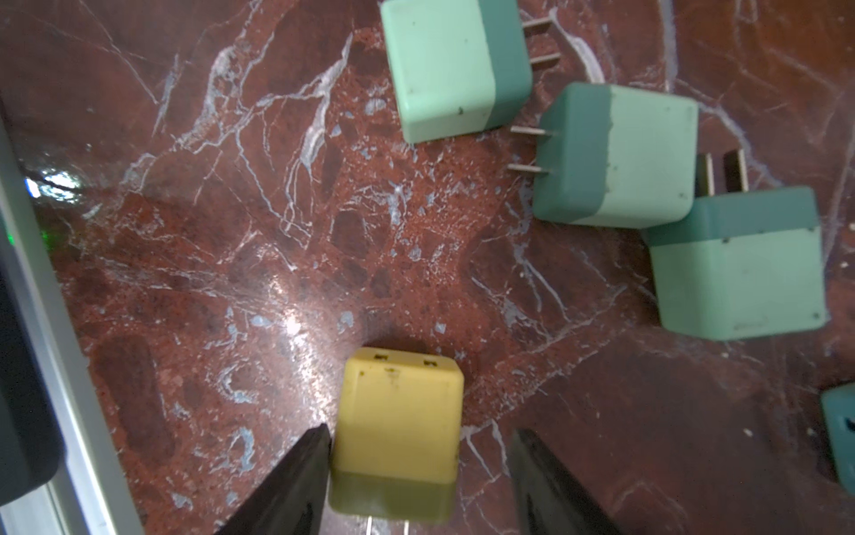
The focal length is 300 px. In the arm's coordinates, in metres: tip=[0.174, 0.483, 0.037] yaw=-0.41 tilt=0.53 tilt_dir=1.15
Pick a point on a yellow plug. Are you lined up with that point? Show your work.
Yellow plug: pixel (398, 407)
Where the gripper would land: (419, 441)
Gap right in the image ≈ -0.007 m
Gap up in the image ≈ 0.010 m
Image right, in the arm's axes = (cos(yaw), sin(yaw)) = (cos(-0.41), sin(-0.41)) = (0.917, -0.399)
Image up, in the arm's axes = (-sin(yaw), cos(yaw)) = (0.399, 0.917)
Move = gap right · image right + gap up · image up = -0.007 · (0.917, -0.399) + 0.010 · (0.399, 0.917) = (-0.002, 0.012) m
Goal = tip + move = (0.174, 0.483) + (-0.002, 0.012) = (0.172, 0.495) m
Distance to move = √((-0.002)² + 0.012²) = 0.012 m
Lined up (within 0.02 m)? 0.012 < 0.02, so yes
